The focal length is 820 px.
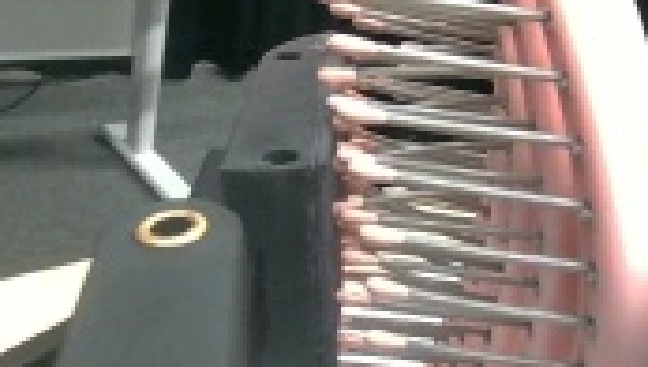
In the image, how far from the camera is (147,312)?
0.07m

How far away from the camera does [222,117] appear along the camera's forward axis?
216.3cm

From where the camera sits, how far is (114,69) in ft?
7.18

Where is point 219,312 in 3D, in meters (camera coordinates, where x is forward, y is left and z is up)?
(0.067, 0.008, -0.010)

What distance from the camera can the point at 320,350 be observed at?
0.287 ft

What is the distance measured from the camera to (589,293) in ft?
0.27

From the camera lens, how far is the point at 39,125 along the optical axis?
6.375 feet

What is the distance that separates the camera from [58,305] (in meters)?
0.39

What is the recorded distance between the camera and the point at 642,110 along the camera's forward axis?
7.8 cm

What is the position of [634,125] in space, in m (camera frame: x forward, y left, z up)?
(0.078, -0.031, 0.006)

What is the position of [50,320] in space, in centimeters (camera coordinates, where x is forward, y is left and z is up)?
(37.6, 12.0, -6.0)

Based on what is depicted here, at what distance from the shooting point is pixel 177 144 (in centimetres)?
198.4
